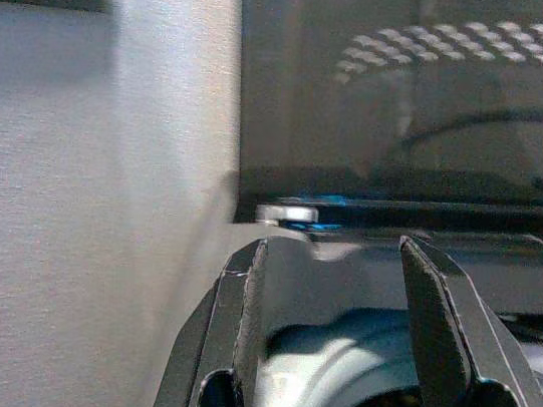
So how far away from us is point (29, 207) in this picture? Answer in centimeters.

31.9 cm.

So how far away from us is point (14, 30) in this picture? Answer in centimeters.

28.7 cm.

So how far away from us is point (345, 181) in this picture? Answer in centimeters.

34.0 cm.

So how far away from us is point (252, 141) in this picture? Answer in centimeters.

32.4 cm.

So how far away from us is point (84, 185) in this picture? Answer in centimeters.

40.9 cm.

